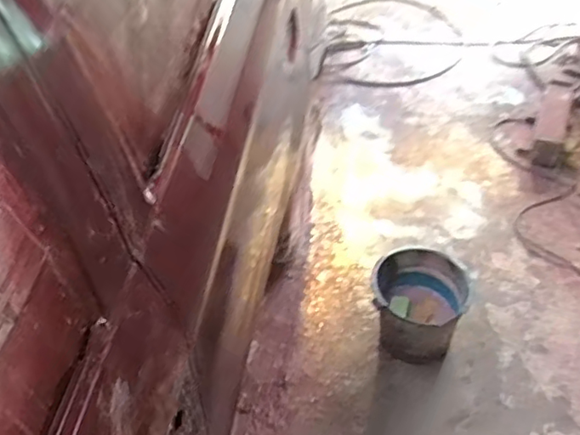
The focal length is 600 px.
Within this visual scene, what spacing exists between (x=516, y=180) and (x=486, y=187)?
3.89 inches

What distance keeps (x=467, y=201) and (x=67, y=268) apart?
5.301 feet

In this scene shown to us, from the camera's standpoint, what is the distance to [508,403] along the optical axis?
1.487 metres

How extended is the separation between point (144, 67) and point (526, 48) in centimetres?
205.3

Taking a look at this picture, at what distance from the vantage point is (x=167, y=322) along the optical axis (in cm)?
67.7

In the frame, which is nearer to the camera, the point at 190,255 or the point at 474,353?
the point at 190,255

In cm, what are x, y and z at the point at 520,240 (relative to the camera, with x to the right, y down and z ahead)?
(70.4, 6.9, 182.5)

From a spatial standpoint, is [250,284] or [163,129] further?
[250,284]

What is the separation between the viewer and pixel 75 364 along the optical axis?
0.559m

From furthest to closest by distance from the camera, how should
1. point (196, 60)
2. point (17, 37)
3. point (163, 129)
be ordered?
1. point (196, 60)
2. point (163, 129)
3. point (17, 37)

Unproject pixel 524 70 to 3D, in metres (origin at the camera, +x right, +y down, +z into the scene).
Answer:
(0.880, -0.554, 2.247)

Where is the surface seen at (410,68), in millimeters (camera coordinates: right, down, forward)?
(523, -648, 2600)

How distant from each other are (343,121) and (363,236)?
0.621 metres

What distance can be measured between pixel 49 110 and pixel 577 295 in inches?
60.40

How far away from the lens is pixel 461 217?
192.1 centimetres

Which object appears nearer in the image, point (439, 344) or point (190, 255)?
point (190, 255)

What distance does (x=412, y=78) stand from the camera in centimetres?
258.9

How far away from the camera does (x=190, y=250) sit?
97.3 cm

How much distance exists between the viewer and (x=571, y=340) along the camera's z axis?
1577 millimetres

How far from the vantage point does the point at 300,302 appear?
6.059 feet

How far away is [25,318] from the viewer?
0.496m

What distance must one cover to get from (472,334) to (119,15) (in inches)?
51.29

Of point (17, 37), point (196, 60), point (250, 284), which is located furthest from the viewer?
point (250, 284)
